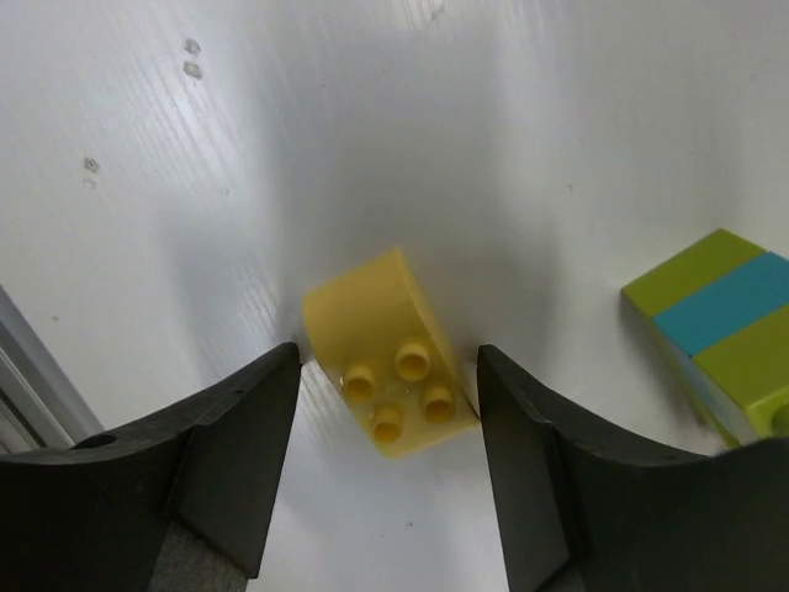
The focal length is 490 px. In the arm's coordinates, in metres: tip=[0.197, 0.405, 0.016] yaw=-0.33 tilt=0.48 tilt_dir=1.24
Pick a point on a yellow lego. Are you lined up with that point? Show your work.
Yellow lego: at (385, 352)
Going straight down, the gripper lands at: (386, 354)
Gap right in the picture: about 0.001 m
Gap up in the picture: about 0.011 m
Picture right, in the arm's axes = (cos(yaw), sin(yaw)) = (cos(-0.33), sin(-0.33)) = (0.946, -0.324)
Picture up, in the arm's axes = (-sin(yaw), cos(yaw)) = (0.324, 0.946)
Move = gap right * picture right + gap up * picture up = 0.001 * (0.946, -0.324) + 0.011 * (0.324, 0.946) = (0.005, 0.010) m
Target = tip + move = (0.197, 0.405) + (0.005, 0.010) = (0.202, 0.415) m
Distance to move = sqrt(0.005^2 + 0.010^2) = 0.011 m
Lined up (within 0.02 m)? 0.011 < 0.02, so yes
